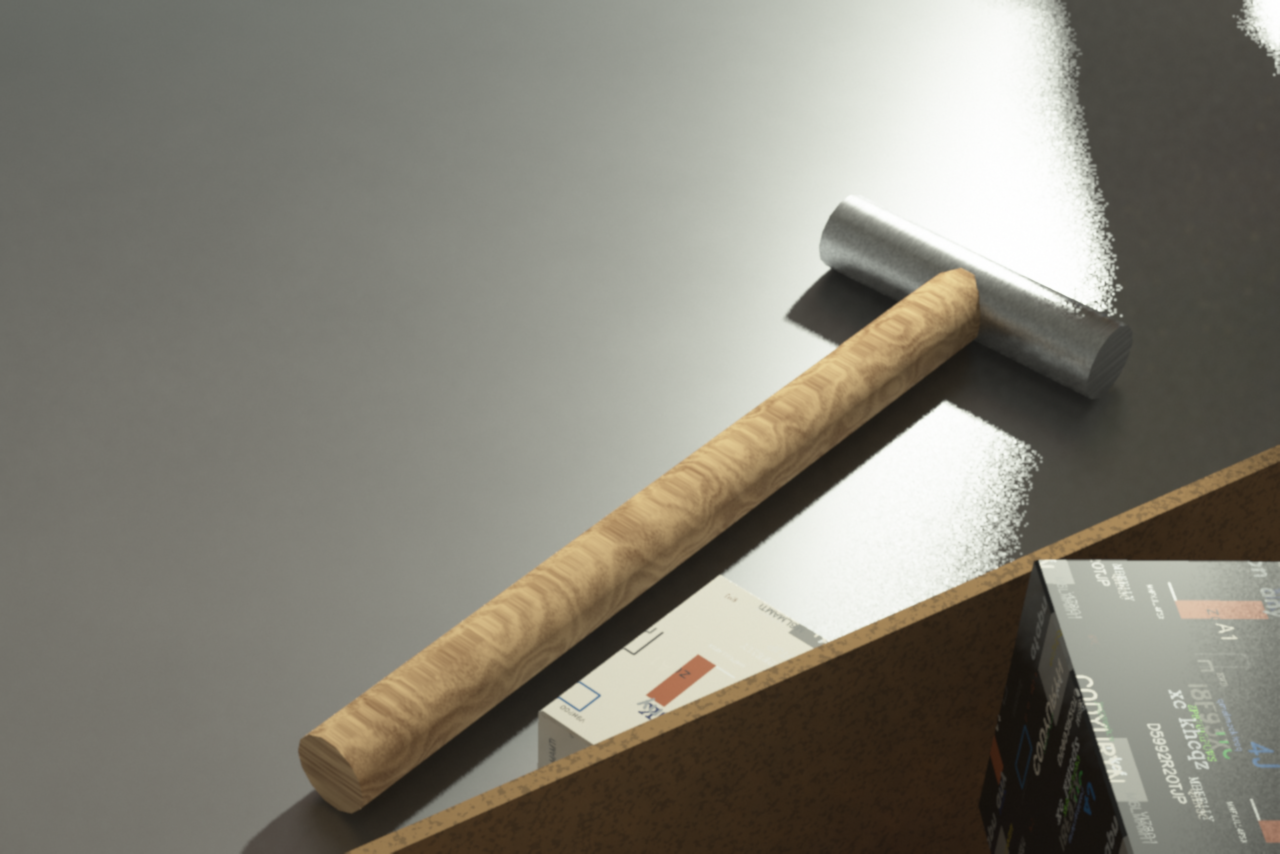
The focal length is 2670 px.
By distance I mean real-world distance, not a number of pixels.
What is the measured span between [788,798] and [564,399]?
267 mm

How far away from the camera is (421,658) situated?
0.738 metres

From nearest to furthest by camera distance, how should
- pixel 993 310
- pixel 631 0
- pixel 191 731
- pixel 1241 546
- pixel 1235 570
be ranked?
pixel 1235 570 < pixel 1241 546 < pixel 191 731 < pixel 993 310 < pixel 631 0

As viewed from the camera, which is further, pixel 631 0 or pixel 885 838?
pixel 631 0

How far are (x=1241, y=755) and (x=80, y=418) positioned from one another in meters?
0.441

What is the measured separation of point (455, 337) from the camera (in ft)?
2.932

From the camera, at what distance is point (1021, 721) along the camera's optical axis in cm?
59.2

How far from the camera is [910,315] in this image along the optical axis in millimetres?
869

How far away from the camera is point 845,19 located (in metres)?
1.065

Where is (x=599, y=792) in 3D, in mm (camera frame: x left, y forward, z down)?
(9, 585, 80)

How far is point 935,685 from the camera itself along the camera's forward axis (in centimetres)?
63.6

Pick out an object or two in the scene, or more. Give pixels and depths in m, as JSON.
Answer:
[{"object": "hammer", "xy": [719, 484], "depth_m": 0.803}]

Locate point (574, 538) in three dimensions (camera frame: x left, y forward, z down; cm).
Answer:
(2.0, 81.6, 3.4)

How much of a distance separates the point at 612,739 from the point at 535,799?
0.074 feet

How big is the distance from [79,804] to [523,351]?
23.7 cm

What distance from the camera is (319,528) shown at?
0.816 metres

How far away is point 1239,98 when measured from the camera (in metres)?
1.028

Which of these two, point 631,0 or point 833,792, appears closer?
point 833,792
